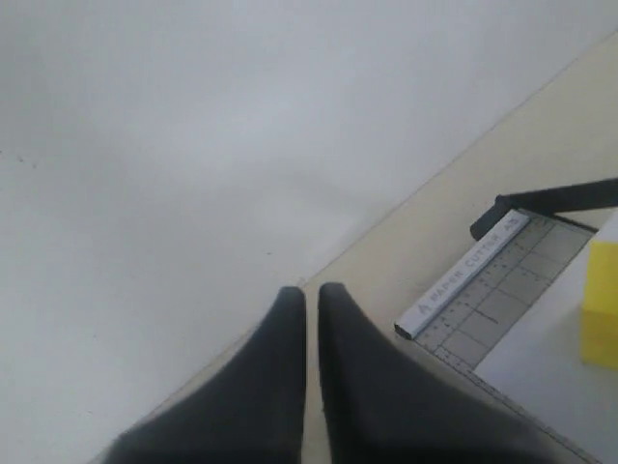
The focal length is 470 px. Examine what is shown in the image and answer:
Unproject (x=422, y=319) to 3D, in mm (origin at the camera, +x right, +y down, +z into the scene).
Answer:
(93, 88, 385)

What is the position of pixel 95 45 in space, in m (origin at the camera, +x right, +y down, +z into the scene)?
(-0.135, -0.105, 0.307)

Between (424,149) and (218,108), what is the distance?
27.1 centimetres

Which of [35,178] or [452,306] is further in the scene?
[452,306]

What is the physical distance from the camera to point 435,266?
1.579ft

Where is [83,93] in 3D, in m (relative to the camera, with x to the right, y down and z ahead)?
(-0.146, -0.077, 0.315)

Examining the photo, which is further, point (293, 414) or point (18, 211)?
point (18, 211)

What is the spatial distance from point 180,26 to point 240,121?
8.7 centimetres

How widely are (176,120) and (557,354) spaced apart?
32.5 centimetres

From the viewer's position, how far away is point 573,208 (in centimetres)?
40.1

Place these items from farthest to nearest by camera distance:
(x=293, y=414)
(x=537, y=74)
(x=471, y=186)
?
1. (x=537, y=74)
2. (x=471, y=186)
3. (x=293, y=414)

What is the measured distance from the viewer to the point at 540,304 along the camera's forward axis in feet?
1.225

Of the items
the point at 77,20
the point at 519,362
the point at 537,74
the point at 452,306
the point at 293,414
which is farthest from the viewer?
the point at 537,74

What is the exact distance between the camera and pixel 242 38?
0.364 metres

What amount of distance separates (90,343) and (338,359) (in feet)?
1.219

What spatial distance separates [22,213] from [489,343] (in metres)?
0.344

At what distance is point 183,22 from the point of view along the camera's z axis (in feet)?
1.095

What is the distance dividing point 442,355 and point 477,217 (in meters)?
0.197

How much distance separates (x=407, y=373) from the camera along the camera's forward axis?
0.251 ft

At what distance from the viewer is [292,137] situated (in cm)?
43.0

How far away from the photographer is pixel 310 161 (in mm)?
456

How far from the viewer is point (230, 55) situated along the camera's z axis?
0.364 metres

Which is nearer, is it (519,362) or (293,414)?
(293,414)
